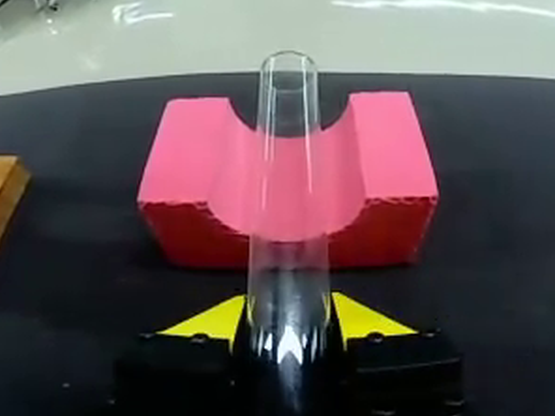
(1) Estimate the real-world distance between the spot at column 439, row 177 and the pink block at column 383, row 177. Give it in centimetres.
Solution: Around 6 cm, point to point.
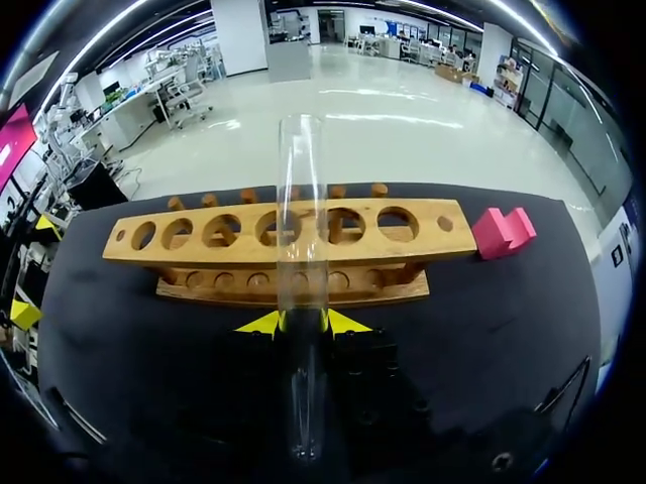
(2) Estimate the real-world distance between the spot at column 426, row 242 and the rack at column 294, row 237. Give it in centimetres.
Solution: Around 6 cm, point to point.
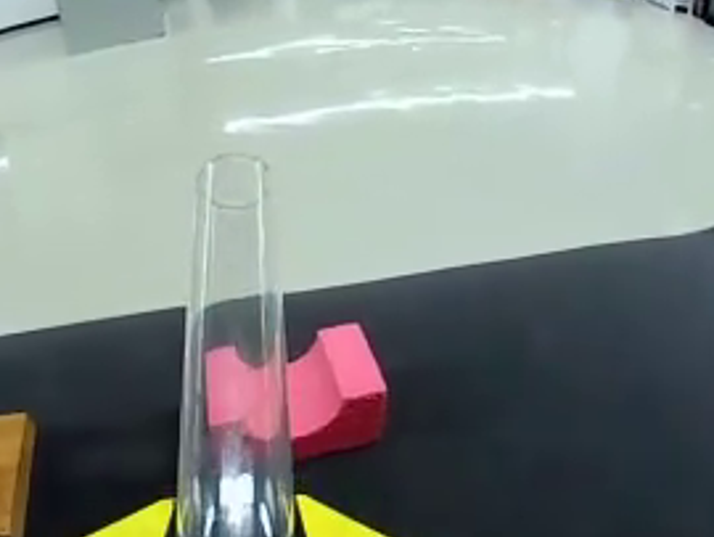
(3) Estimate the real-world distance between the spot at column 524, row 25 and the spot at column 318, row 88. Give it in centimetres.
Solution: Around 198 cm, point to point.
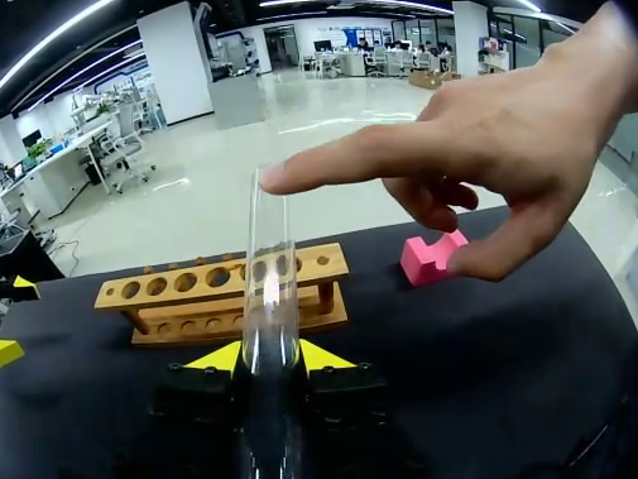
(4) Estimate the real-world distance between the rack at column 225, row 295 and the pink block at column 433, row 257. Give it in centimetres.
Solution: Around 22 cm, point to point.
